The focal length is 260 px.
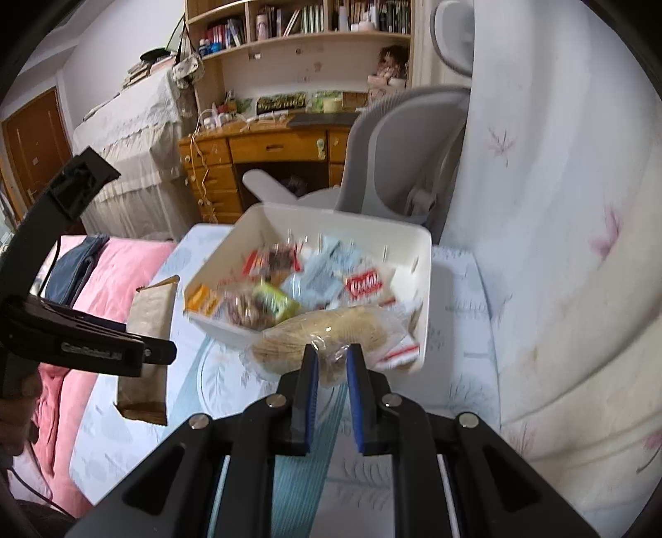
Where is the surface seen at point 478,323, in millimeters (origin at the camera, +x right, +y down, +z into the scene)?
(238, 61, 363)

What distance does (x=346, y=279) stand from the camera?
37.9cm

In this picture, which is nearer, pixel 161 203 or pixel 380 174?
pixel 380 174

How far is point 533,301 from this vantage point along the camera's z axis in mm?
249

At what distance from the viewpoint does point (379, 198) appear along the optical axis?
0.505 meters

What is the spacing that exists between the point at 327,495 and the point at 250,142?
1.254m

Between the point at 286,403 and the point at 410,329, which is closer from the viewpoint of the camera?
the point at 286,403

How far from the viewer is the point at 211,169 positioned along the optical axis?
1131mm

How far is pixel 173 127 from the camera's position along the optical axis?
1044 mm

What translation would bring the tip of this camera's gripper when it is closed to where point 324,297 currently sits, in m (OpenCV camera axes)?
(-0.013, -0.020, 0.225)

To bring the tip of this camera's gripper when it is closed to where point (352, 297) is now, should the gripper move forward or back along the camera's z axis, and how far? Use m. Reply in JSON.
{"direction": "forward", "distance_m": 0.216}

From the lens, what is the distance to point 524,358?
0.241 meters

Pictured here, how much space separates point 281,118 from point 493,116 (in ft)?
3.360

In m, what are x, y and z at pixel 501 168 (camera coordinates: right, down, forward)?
(0.271, -0.189, 0.311)

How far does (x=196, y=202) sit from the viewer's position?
1.398 metres

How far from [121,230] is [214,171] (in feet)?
3.331

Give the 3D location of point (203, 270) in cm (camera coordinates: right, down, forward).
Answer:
(-18.7, -2.2, 33.4)

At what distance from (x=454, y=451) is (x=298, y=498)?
0.260 meters

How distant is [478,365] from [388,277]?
0.687ft

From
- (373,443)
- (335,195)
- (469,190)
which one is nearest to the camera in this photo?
(373,443)

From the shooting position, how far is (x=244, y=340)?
292 mm

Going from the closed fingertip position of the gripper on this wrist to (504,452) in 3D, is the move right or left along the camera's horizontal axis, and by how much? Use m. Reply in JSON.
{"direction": "right", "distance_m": 0.049}

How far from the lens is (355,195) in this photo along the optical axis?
48.8 centimetres

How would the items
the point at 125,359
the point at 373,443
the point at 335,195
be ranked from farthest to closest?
the point at 335,195, the point at 125,359, the point at 373,443

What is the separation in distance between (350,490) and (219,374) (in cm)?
23.3

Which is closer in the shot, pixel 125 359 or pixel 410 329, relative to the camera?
pixel 125 359

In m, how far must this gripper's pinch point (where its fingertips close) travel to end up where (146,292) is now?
0.186
